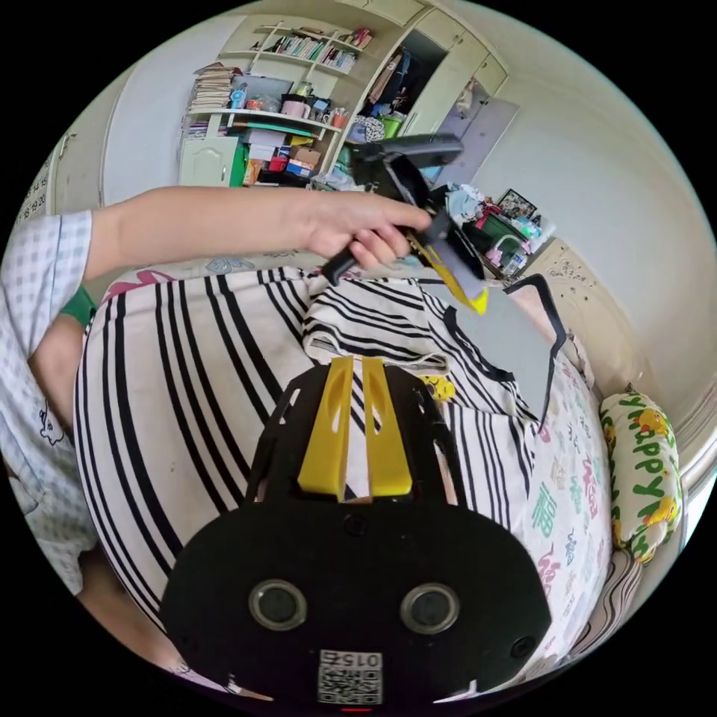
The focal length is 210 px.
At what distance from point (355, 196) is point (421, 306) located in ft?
0.922

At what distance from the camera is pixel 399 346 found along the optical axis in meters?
0.312

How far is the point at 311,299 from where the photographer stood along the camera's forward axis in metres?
0.297

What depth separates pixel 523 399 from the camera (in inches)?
15.57

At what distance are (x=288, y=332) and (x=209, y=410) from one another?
0.417ft

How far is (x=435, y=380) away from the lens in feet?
0.969

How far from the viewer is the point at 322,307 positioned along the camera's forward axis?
0.892 feet

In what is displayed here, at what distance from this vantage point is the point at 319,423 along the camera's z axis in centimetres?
7.8

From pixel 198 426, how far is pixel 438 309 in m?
0.459

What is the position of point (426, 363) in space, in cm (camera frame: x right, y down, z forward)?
(10.1, -0.2, 31.0)

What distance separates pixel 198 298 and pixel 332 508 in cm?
29.0

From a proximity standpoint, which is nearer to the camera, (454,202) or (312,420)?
(312,420)

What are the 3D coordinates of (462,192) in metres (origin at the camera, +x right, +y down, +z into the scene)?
(0.802, -1.343, 1.199)

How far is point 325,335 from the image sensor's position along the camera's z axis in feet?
0.832

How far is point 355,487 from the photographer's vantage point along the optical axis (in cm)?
17.3

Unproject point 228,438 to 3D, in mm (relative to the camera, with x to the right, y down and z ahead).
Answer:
(-111, 62, 151)

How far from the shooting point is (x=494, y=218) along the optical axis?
1.228m

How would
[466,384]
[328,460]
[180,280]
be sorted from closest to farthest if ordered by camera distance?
[328,460]
[180,280]
[466,384]

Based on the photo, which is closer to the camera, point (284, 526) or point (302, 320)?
point (284, 526)

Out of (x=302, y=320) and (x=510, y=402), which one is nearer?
(x=302, y=320)

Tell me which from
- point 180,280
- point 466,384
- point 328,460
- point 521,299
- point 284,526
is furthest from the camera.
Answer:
point 521,299

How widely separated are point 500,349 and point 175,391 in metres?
0.633
